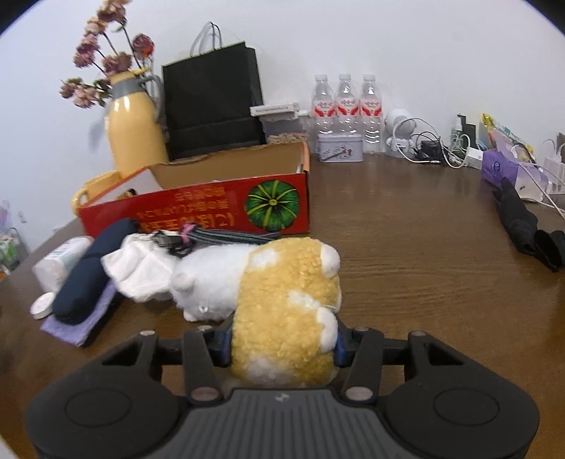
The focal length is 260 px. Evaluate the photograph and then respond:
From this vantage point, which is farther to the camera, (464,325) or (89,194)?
(89,194)

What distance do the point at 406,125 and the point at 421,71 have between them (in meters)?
0.197

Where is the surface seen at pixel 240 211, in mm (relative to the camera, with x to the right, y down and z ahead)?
(-46, -47, 282)

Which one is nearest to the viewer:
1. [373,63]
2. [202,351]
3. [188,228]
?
[202,351]

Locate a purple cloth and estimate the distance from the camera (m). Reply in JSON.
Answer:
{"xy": [74, 332], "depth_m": 0.173}

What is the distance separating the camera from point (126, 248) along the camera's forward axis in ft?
0.678

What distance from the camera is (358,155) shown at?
0.572 metres

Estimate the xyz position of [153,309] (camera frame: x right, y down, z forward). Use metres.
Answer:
(-0.115, 0.049, 0.210)

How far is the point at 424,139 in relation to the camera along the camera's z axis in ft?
1.983

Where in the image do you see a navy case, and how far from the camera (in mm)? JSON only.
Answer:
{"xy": [88, 268], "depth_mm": 206}

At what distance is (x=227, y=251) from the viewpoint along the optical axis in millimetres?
151

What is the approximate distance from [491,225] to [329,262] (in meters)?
0.303

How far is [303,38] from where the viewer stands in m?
0.533

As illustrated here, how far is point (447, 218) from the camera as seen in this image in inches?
11.84

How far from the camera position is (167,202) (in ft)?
0.914

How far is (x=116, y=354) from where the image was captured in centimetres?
6.9

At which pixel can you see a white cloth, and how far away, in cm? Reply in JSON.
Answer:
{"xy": [141, 268], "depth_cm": 19.6}

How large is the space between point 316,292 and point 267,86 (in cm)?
70.2

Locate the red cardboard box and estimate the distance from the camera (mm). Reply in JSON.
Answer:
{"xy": [197, 208], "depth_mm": 282}

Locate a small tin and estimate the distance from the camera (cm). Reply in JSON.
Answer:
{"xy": [340, 148], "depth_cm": 56.8}

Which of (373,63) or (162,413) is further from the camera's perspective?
(373,63)

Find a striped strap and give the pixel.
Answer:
(226, 236)

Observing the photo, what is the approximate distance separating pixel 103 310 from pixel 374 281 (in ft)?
0.794
